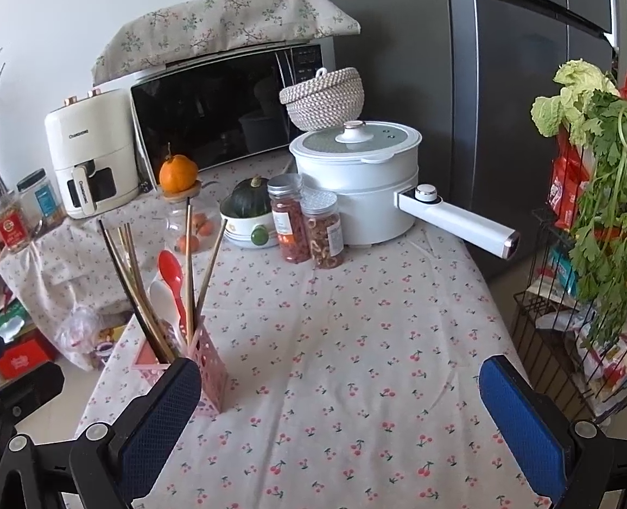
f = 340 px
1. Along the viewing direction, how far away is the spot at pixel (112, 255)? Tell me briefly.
12.7 inches from the camera.
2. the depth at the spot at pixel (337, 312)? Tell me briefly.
That's 18.6 inches.
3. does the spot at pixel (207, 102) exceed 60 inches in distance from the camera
no
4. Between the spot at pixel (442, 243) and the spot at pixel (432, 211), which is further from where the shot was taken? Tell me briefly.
The more distant is the spot at pixel (442, 243).
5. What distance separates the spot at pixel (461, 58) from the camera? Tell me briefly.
It's 21.0 inches away.
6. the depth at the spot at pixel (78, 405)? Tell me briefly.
27.9 inches or so.
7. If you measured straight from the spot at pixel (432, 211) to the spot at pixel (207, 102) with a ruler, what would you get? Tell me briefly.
Looks like 20.6 inches.
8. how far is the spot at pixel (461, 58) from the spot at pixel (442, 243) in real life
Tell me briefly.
Somewhere around 14.9 inches.
